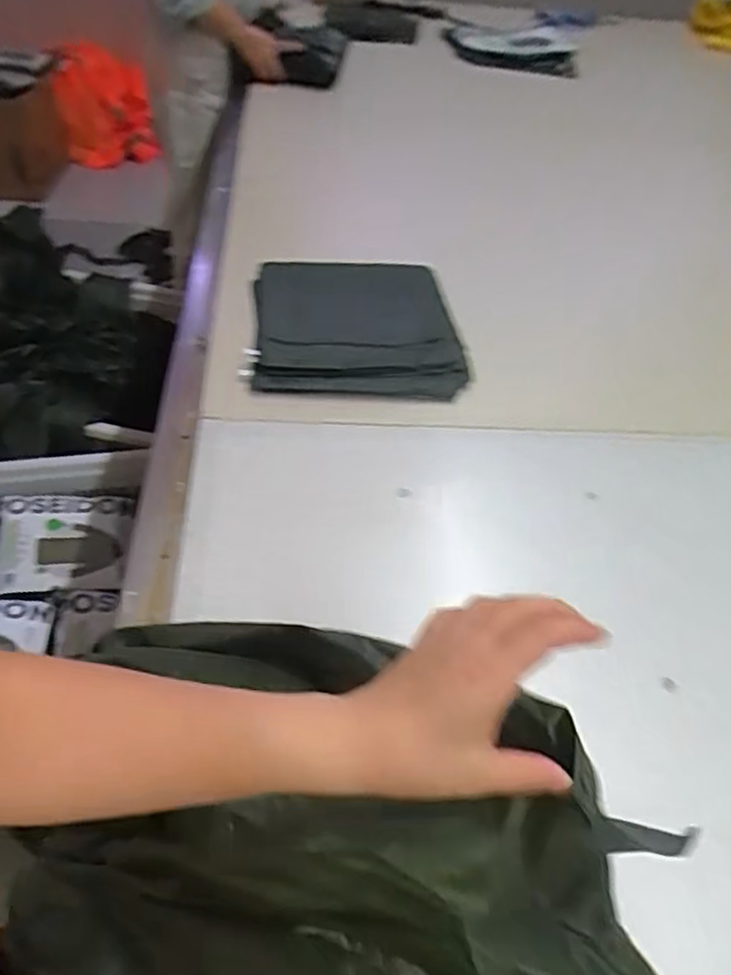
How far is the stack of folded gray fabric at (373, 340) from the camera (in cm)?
99.2
